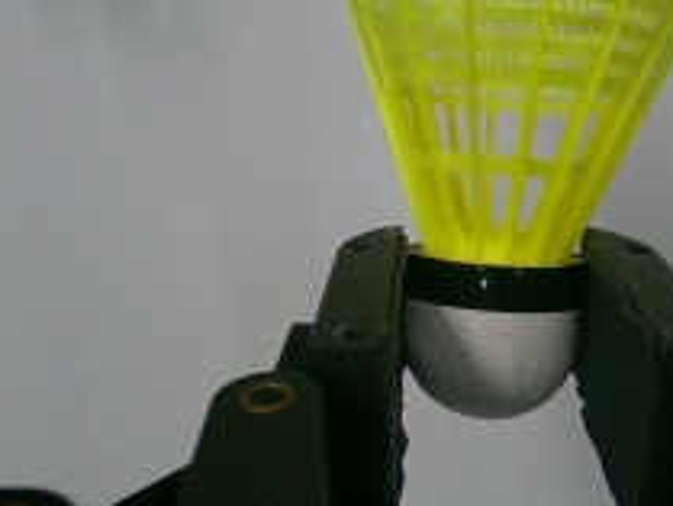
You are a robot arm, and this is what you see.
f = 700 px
- So how far away from us is the surface at column 375, row 204 in this picture? Use centimetres.
- 25.0 cm
- Of the surface at column 388, row 369 and the surface at column 671, row 107, which is a longer way from the camera?
- the surface at column 671, row 107
- Between the surface at column 449, row 314 and the surface at column 388, row 369, what's the distance? Use centimetres.
- 1.8 cm
- depth from camera for the surface at column 120, row 56
Use centimetres.
- 29.0 cm
- Which lies at the greater depth: the surface at column 558, row 488 or the surface at column 449, row 314?
- the surface at column 558, row 488
